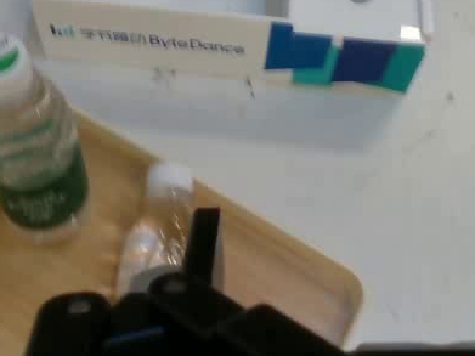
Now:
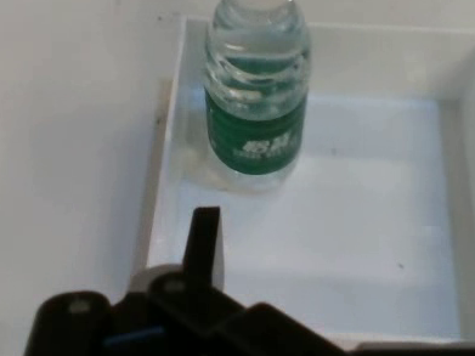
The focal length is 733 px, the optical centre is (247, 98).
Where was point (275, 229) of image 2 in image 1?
out of view
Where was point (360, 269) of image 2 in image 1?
[198, 6]
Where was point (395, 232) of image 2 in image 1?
out of view
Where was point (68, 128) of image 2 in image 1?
out of view
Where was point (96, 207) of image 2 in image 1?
out of view
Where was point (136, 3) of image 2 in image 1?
out of view
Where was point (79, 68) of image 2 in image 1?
out of view
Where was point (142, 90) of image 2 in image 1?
out of view
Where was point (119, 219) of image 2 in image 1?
out of view
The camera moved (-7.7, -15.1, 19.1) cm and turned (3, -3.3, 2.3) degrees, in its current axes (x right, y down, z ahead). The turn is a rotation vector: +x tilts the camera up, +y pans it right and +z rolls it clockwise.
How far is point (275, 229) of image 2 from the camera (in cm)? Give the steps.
Same point in image 1: out of view, so can't triangulate
Depth ~ 46.8 cm
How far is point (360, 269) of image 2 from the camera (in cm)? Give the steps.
Same point in image 1: (198, 6)
Lens distortion: small
With the camera's turn undone = (198, 6) rotated by (-3, 3.3, -2.3) degrees = (238, 46)
Parallax in y = 46 - 269 = -223 px
Pixels from centre = 46 - 98 = -52 px
Depth = (focal length * move down - pixels from centre * move ahead) / parallax = (733 * (-15.1) - (-52) * 19.1) / (-223) = (-11068.3 - (-993.2)) / (-223) = -10075.1 / (-223) = 45.2 cm
